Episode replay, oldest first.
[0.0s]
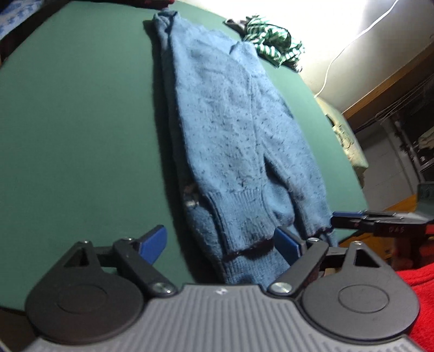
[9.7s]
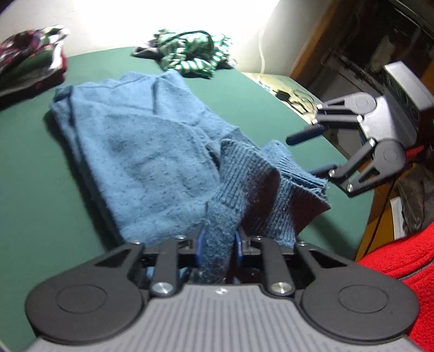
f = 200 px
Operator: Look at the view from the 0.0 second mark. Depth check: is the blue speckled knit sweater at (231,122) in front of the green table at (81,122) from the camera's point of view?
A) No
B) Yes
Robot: A
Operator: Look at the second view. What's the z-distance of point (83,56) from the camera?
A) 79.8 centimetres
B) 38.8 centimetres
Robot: B
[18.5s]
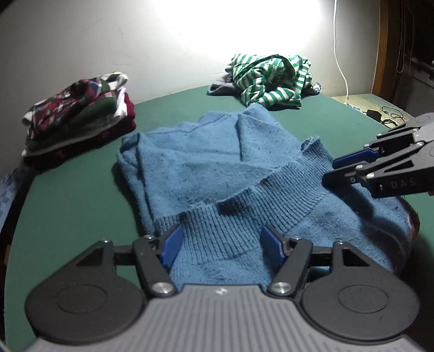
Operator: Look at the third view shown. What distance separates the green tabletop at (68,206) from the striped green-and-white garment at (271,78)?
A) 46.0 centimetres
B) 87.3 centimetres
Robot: A
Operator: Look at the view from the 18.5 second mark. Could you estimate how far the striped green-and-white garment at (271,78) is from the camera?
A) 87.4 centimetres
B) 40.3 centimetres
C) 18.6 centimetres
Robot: B
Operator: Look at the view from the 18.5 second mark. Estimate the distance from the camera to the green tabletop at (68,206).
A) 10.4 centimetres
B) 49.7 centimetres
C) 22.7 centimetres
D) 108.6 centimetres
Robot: C
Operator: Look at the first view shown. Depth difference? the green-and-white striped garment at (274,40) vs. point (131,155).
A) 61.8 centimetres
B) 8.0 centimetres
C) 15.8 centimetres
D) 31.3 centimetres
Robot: D
